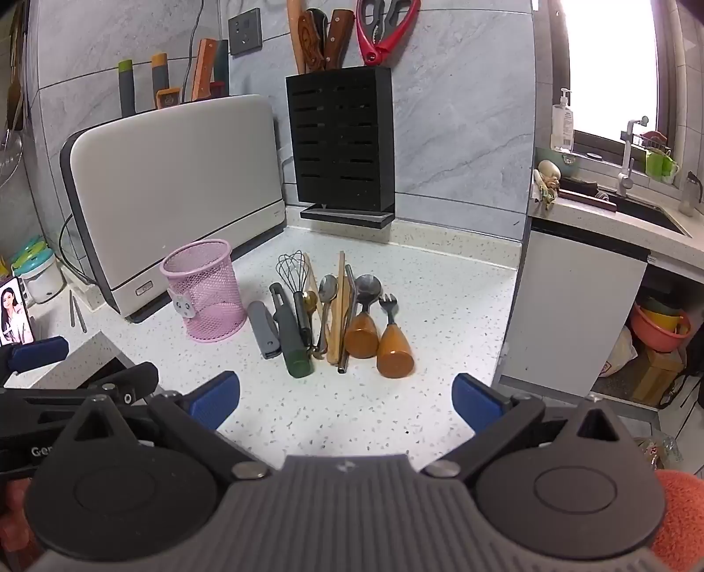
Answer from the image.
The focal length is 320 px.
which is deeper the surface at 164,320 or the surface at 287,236 The surface at 287,236.
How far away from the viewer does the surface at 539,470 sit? Roughly 1.9 inches.
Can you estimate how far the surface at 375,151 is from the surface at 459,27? Roughly 9.0 inches.
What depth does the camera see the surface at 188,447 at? Roughly 2.4 inches.
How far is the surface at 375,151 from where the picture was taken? Roughly 17.2 inches.
